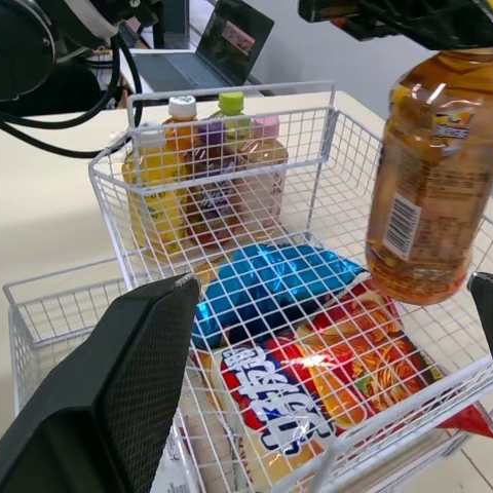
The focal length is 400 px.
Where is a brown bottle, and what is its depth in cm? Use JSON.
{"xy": [456, 117], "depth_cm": 16.5}
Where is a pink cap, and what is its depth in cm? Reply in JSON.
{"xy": [267, 125], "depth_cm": 41.3}
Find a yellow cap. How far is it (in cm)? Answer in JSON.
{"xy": [230, 102], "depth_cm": 39.4}
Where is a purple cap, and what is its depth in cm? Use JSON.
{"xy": [210, 134], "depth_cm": 36.5}
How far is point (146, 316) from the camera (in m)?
0.070
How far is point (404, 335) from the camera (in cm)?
31.3
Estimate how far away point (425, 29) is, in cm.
16.6
